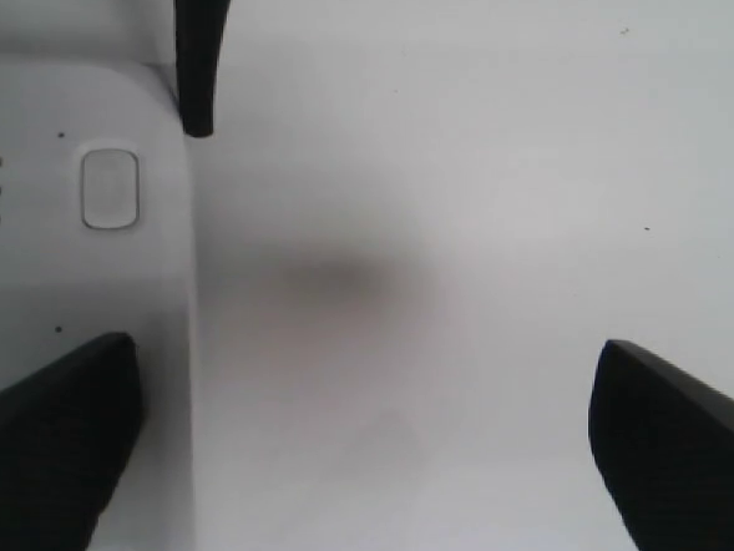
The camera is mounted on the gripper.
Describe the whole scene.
A white object with a rounded rectangular feature and small dark dots is partly in view on the left, next to a mostly bare, pale surface. A thin black item pokes in from the top, and two dark gripper fingers show at the lower left and right. A soft shadow falls on the middle of the surface.

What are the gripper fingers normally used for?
They are used to grasp and hold things.

does the spot at column 365, row 474 sit further than 0.09 m away from the lens
(Y/N)
Y

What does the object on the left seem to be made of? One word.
Plastic

distance the spot at column 464, row 489 and the spot @ column 36, row 120
No need to be exact. Tell me briefly.
Around 0.14 m, point to point.

how far apart the spot at column 365, row 474 and the spot at column 197, row 526
No need to be exact. Tell me briefly.
Around 0.04 m.

Tell me the distance between the camera and the spot at column 618, row 15. No need to be exact. Tell me briefly.
Roughly 0.20 m from the viewpoint.

